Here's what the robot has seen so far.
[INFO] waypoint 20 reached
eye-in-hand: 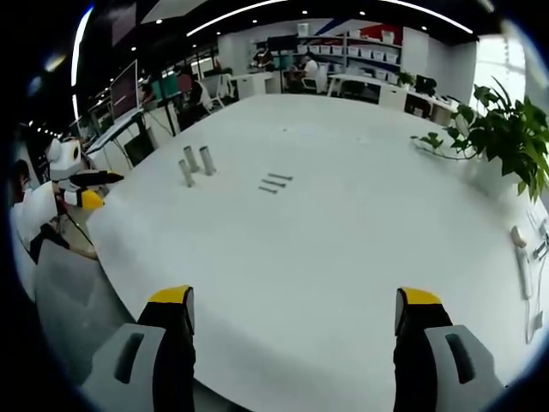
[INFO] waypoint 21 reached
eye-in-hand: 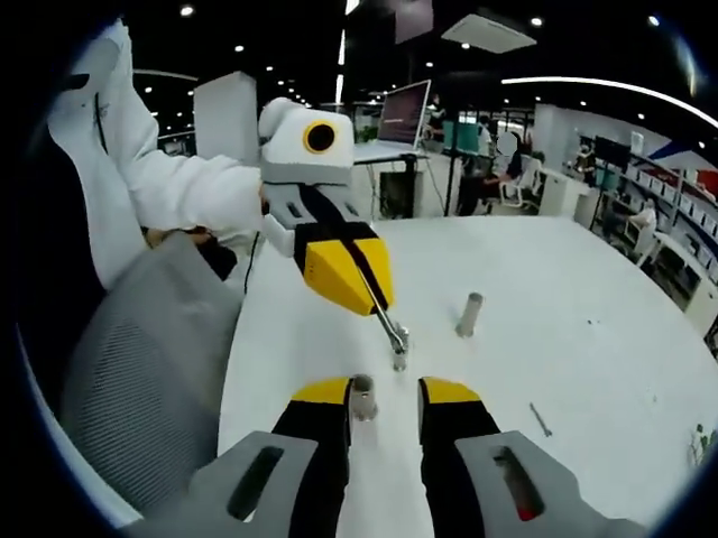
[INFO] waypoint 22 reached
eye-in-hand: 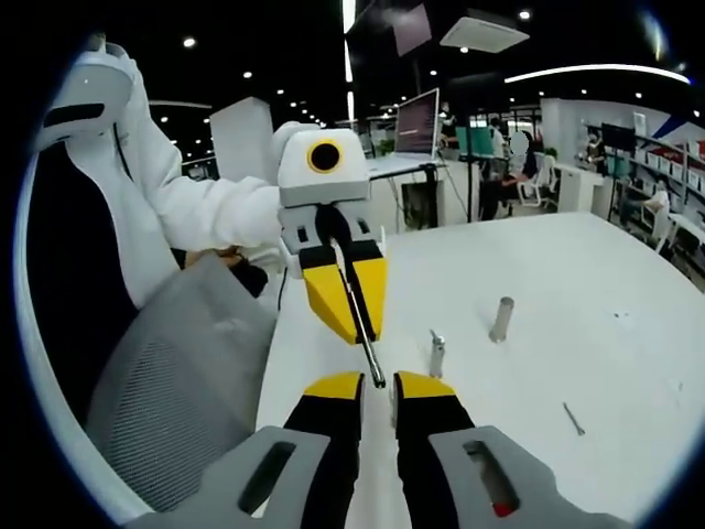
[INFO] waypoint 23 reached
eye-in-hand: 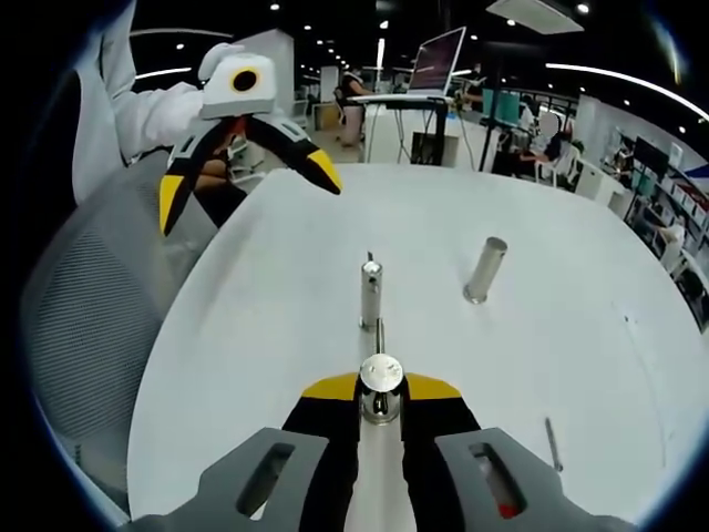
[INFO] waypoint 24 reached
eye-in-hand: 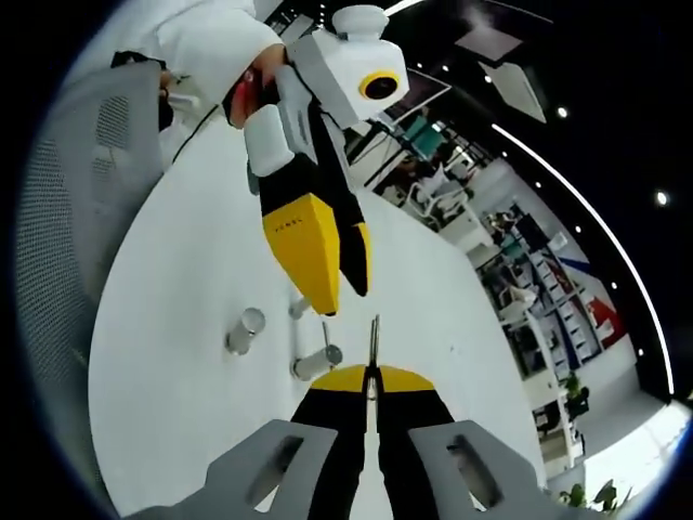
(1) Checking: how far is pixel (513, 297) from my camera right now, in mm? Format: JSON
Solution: {"answer_mm": 3357}
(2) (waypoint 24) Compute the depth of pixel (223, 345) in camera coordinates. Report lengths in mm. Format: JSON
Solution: {"answer_mm": 179}
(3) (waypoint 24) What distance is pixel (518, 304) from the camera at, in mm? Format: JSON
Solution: {"answer_mm": 3073}
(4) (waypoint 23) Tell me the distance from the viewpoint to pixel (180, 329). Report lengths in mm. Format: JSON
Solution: {"answer_mm": 171}
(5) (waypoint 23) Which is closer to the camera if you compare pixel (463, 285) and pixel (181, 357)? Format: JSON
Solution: {"answer": "pixel (181, 357)"}
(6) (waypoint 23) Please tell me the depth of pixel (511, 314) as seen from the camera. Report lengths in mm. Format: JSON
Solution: {"answer_mm": 197}
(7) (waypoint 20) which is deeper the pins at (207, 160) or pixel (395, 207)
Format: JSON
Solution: {"answer": "pins at (207, 160)"}
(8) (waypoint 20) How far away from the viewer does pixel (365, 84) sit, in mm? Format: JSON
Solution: {"answer_mm": 2998}
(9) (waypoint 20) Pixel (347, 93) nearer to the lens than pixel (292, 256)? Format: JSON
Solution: {"answer": false}
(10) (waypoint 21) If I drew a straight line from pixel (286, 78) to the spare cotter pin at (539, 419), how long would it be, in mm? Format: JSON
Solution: {"answer_mm": 5916}
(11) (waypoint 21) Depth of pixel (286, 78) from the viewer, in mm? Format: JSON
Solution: {"answer_mm": 3573}
